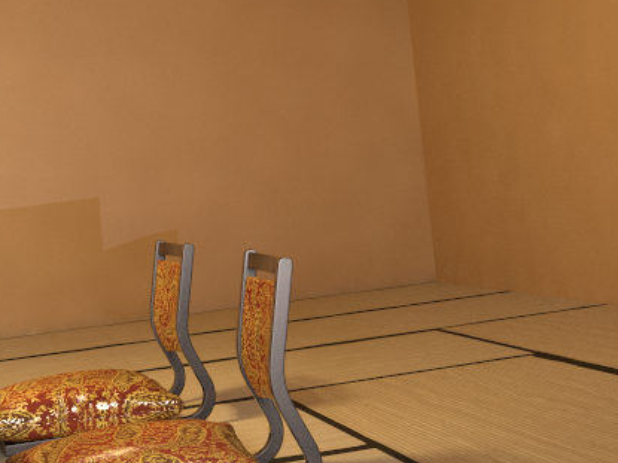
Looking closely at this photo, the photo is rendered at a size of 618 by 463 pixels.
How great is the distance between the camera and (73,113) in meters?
7.11

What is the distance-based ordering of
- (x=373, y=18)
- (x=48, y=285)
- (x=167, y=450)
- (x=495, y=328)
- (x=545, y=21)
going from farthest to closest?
1. (x=373, y=18)
2. (x=48, y=285)
3. (x=545, y=21)
4. (x=495, y=328)
5. (x=167, y=450)

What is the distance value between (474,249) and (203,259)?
4.88ft

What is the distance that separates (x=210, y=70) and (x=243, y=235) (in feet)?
3.09

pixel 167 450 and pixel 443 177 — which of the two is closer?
pixel 167 450

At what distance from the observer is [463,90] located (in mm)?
7048

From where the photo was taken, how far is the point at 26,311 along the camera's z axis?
23.1 feet

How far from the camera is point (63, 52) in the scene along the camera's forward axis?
708 cm

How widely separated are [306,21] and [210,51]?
0.59 metres

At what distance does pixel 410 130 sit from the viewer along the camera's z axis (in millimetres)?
7678

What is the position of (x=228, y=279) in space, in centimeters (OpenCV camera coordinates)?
(-45, 26, 738)

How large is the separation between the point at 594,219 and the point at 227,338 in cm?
173

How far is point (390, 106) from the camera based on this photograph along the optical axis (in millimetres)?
7642

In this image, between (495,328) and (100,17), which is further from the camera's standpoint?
(100,17)

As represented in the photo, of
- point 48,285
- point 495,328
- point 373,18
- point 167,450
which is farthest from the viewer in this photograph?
point 373,18

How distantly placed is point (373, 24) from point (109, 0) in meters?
1.53

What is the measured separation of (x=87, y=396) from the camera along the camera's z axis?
3.86 meters

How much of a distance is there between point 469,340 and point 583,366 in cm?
91

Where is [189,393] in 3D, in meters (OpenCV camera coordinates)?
(-0.41, 0.56, 4.60)

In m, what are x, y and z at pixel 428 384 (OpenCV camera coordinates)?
(0.38, 0.49, 4.30)

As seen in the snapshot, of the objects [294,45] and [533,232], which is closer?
[533,232]

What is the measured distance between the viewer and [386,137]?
764 cm

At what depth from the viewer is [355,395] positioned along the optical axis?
424 cm
